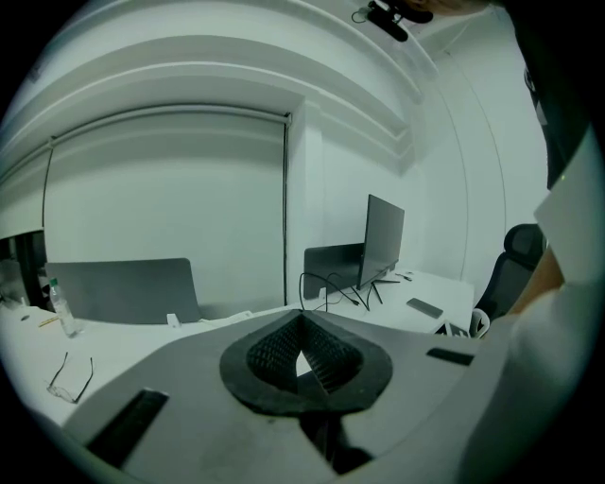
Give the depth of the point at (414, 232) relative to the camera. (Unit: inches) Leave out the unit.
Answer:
41.9
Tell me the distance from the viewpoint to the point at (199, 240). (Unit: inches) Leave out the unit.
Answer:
24.4
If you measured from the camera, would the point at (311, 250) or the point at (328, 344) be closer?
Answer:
point at (328, 344)
